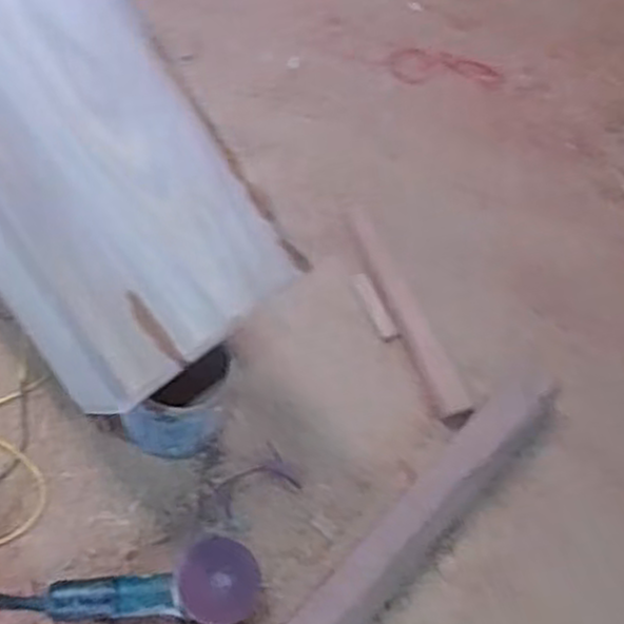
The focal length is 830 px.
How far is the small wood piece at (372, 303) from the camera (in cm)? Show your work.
Edges: (357, 273), (392, 339)
True size ≈ 13.2 cm
Apparent size = sqrt((392 - 357)^2 + (339 - 273)^2) = 75 px
Depth = focal length * true size / apparent size = 830 * 13.2 / 75 = 146.1 cm
